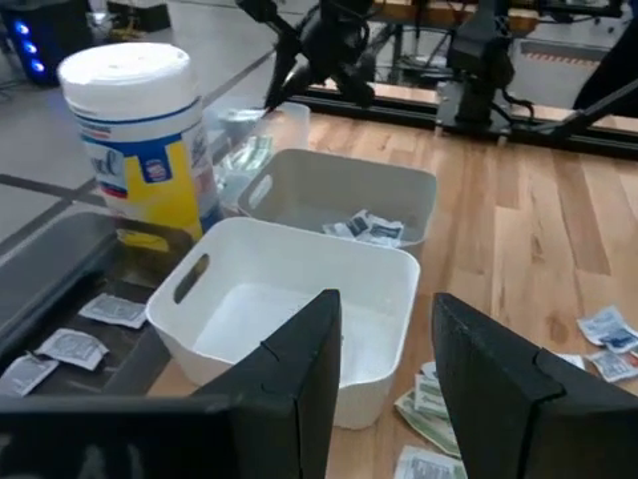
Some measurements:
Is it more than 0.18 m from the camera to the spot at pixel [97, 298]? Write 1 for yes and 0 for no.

1

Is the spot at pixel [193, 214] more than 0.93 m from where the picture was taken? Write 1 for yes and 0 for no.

0

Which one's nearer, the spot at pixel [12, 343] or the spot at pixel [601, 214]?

The spot at pixel [12, 343]

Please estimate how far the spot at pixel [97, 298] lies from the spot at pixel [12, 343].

0.074 m

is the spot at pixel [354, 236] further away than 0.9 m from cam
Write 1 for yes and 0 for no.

0

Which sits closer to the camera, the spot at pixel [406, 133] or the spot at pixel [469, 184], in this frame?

The spot at pixel [469, 184]

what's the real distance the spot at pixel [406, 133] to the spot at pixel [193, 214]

0.433 m

